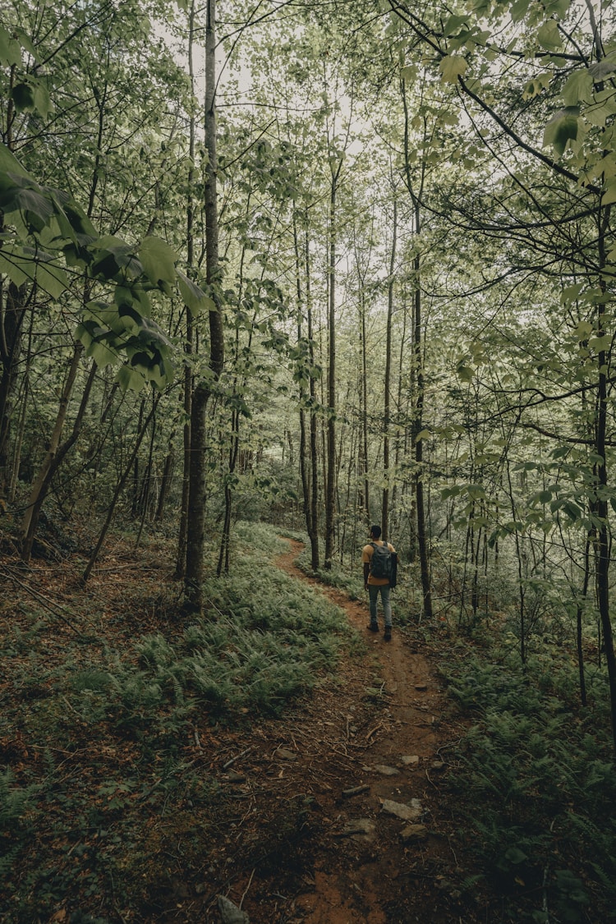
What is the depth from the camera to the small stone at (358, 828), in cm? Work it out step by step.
Opposite edges: (337, 834), (374, 839)
Real size across the view ≈ 35.2 cm
Apparent size = √((374 - 337)² + (839 - 834)²) = 37 px
Focal length ≈ 390 px
Distance from the camera = focal length · real size / apparent size = 390 · 35.2 / 37 = 371.0 cm
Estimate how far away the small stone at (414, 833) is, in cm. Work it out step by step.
Opposite edges: (399, 835), (427, 829)
Real size across the view ≈ 26.2 cm
Apparent size = √((427 - 399)² + (835 - 829)²) = 29 px
Distance from the camera = focal length · real size / apparent size = 390 · 26.2 / 29 = 352.3 cm
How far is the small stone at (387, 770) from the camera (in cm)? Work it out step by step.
Opposite edges: (373, 767), (398, 773)
Real size across the view ≈ 30.1 cm
Apparent size = √((398 - 373)² + (773 - 767)²) = 26 px
Distance from the camera = focal length · real size / apparent size = 390 · 30.1 / 26 = 451.5 cm
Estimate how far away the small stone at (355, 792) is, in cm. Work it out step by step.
Opposite edges: (341, 795), (369, 787)
Real size across the view ≈ 31.2 cm
Apparent size = √((369 - 341)² + (795 - 787)²) = 29 px
Distance from the camera = focal length · real size / apparent size = 390 · 31.2 / 29 = 419.6 cm
